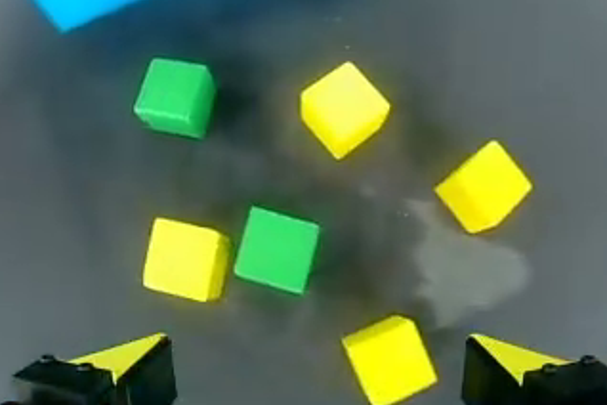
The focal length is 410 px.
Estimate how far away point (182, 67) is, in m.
0.179
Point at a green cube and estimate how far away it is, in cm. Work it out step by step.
Position in the image: (275, 253)
Edge pixels: (241, 240), (312, 260)
Span in the image = √((312 - 241)² + (260 - 240)²) = 74 px
Physical span ≈ 3.0 cm
Distance = focal length · physical span / span in the image = 410 · 3.0 / 74 = 16.6 cm
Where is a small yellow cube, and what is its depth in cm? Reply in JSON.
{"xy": [487, 186], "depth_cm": 17.3}
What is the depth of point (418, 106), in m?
0.208
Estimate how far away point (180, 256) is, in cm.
15.8
